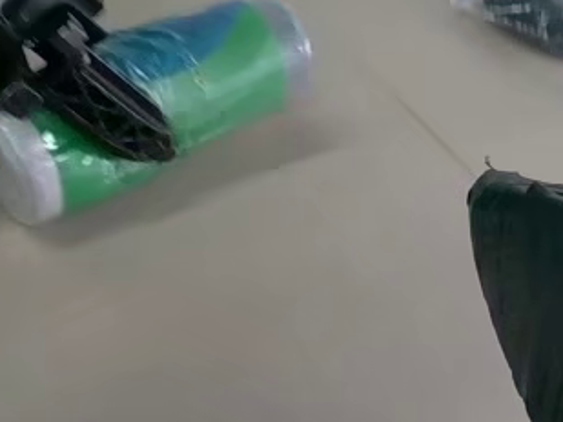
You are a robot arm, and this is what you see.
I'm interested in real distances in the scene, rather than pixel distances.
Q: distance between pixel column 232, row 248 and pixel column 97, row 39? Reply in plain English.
Somewhere around 4.0 inches.
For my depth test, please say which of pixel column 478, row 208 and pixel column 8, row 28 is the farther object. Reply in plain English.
I think pixel column 8, row 28.
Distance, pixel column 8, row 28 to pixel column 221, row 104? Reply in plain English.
My estimate is 3.8 inches.
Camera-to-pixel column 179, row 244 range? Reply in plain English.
Roughly 11.5 inches.
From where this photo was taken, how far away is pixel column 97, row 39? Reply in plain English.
The depth is 10.0 inches.
